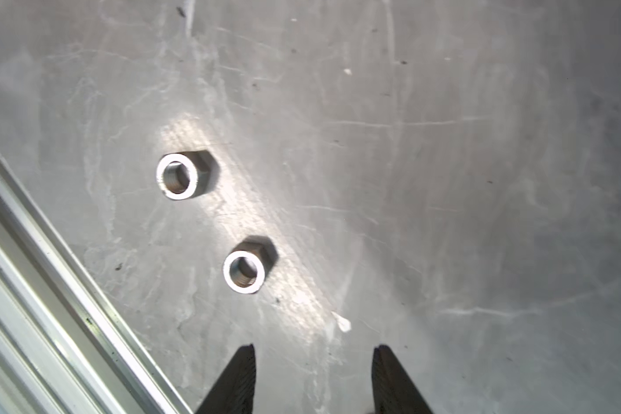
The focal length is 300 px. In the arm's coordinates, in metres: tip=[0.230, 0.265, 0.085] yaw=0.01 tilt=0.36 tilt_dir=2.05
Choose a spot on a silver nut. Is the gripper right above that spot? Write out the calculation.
Silver nut: at (248, 265)
Going straight down, the gripper lands at: (332, 269)
Error right in the image ~ -0.048 m
Error up in the image ~ 0.000 m
Image right, in the arm's axes = (cos(yaw), sin(yaw)) = (cos(0.01), sin(0.01)) = (1.000, 0.010)
Image up, in the arm's axes = (-sin(yaw), cos(yaw)) = (-0.010, 1.000)
Move = error right * image right + error up * image up = -0.048 * (1.000, 0.010) + 0.000 * (-0.010, 1.000) = (-0.048, 0.000) m
Goal = tip + move = (0.230, 0.265) + (-0.048, 0.000) = (0.182, 0.265) m
Length of the move = sqrt((-0.048)**2 + 0.000**2) = 0.048 m
Lined up (within 0.02 m)? 0.048 >= 0.02, so no
